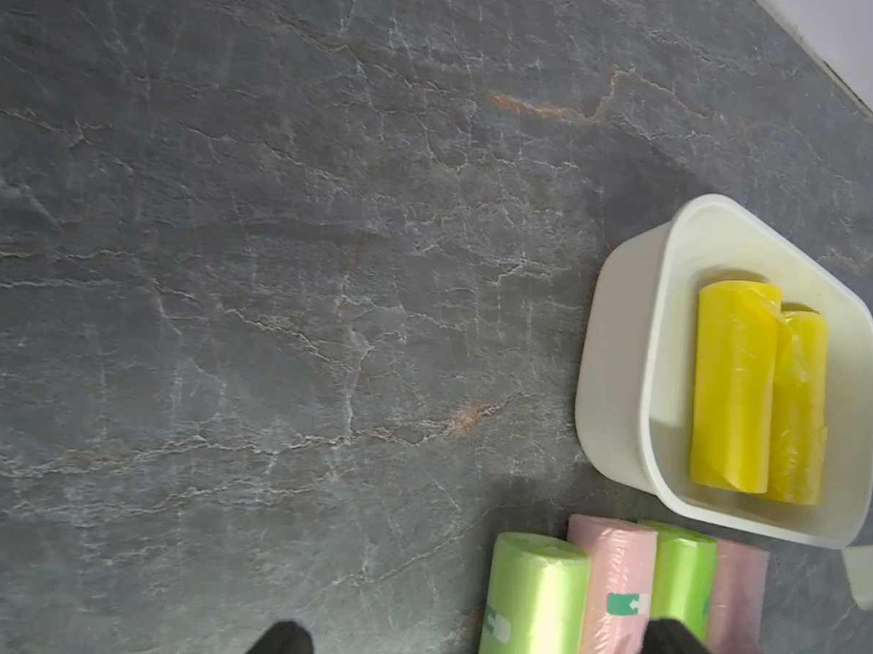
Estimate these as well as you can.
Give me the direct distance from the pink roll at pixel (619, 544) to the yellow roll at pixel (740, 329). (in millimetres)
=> approx. 160 millimetres
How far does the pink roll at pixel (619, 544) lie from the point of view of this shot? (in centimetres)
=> approx. 25.8 centimetres
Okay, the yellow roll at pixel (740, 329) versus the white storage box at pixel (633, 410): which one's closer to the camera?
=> the white storage box
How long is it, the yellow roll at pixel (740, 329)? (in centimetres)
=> approx. 12.7 centimetres
